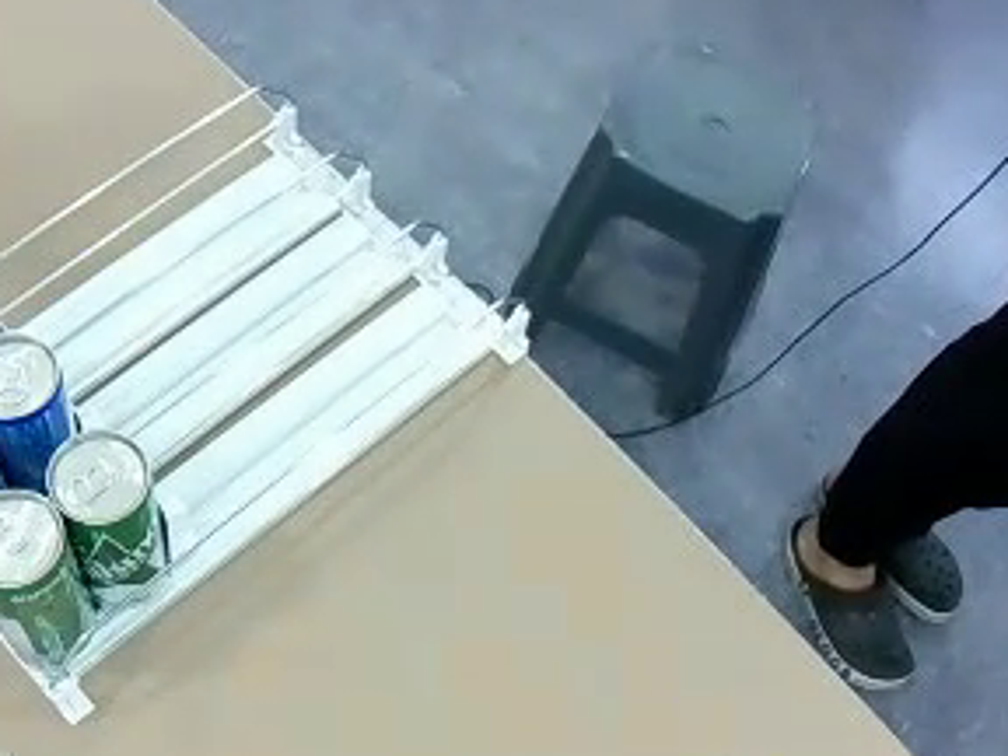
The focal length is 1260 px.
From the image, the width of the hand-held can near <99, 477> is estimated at 4 cm.
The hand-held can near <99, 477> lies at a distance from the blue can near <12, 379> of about 7 cm.
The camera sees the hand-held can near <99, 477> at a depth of 62 cm.
